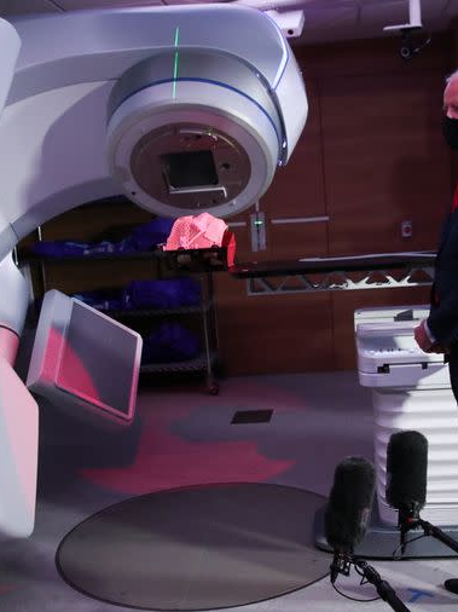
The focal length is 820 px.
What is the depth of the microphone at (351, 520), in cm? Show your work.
Edge pixels: (363, 457), (331, 582)
Real size parallel to the image plane ≈ 24.5 cm
Size in the image = √((363 − 331)² + (582 − 457)²) = 129 px
Distance from the camera = focal length × real size ÷ size in the image = 820 × 24.5 ÷ 129 = 155.7 cm
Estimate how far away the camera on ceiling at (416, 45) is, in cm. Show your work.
Edge pixels: (410, 27), (410, 59)
Real size parallel to the image plane ≈ 18.8 cm
Size in the image = 59 − 27 = 32 px
Distance from the camera = focal length × real size ÷ size in the image = 820 × 18.8 ÷ 32 = 481.8 cm
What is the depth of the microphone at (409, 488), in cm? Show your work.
Edge pixels: (408, 430), (404, 546)
Real size parallel to the image plane ≈ 25.1 cm
Size in the image = √((408 − 404)² + (546 − 430)²) = 116 px
Distance from the camera = focal length × real size ÷ size in the image = 820 × 25.1 ÷ 116 = 177.4 cm
